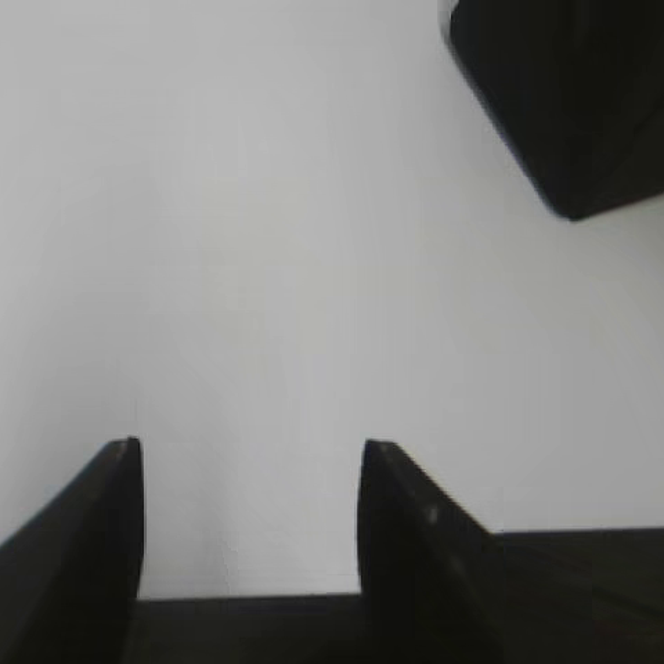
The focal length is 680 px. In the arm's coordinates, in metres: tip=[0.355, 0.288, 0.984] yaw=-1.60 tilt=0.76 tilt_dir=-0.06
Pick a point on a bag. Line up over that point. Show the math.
Bag: at (570, 96)
Where the gripper would land: (230, 563)
Offset right in the image ≈ 0.168 m
Offset up in the image ≈ 0.220 m
Image right, in the arm's axes = (cos(yaw), sin(yaw)) = (cos(-1.60), sin(-1.60)) = (-0.029, -1.000)
Image up, in the arm's axes = (-sin(yaw), cos(yaw)) = (1.000, -0.029)
Move = offset right × image right + offset up × image up = 0.168 × (-0.029, -1.000) + 0.220 × (1.000, -0.029) = (0.215, -0.174) m
New position = tip + move = (0.355, 0.288) + (0.215, -0.174) = (0.570, 0.114) m
Distance to move = √(0.215² + (-0.174)²) = 0.277 m
Lined up to begin with (within 0.02 m)? 0.277 ≥ 0.02, so no
